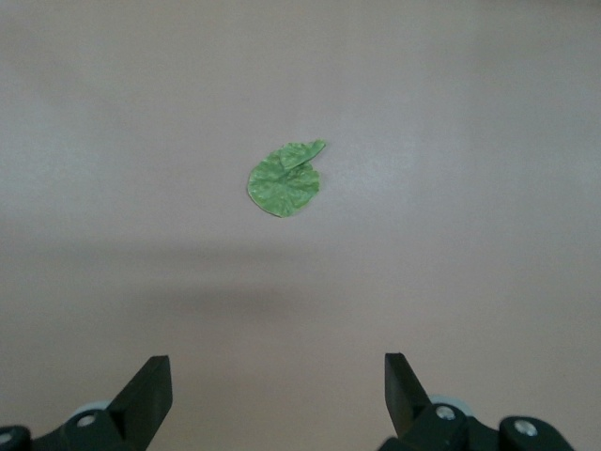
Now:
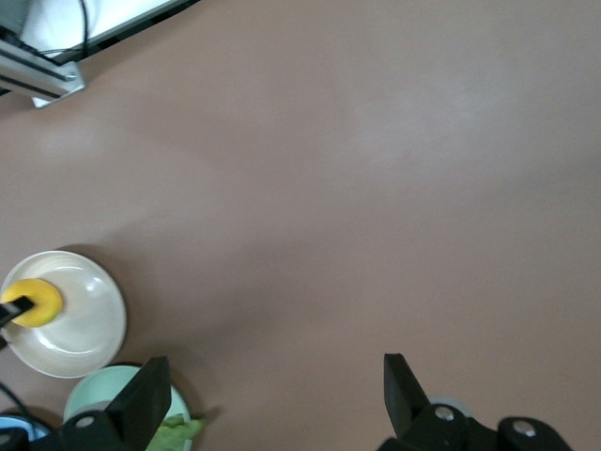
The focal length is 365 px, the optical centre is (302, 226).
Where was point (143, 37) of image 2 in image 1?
out of view
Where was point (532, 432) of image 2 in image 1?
on the gripper
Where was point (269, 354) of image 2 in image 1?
[29, 276]
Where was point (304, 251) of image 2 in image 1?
[93, 202]
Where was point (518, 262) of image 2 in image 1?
[256, 281]
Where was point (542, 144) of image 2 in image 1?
[307, 196]
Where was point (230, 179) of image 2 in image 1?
[55, 117]
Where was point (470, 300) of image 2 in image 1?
[208, 296]
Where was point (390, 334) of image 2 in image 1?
[135, 298]
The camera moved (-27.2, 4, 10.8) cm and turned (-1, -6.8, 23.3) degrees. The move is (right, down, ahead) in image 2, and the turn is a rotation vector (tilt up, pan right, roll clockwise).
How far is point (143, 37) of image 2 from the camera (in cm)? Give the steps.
Same point in image 1: out of view, so can't triangulate
Estimated depth ~ 52.0 cm
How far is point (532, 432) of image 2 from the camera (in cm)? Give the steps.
Same point in image 1: it moves with the camera, so can't triangulate
Estimated depth ~ 9.2 cm
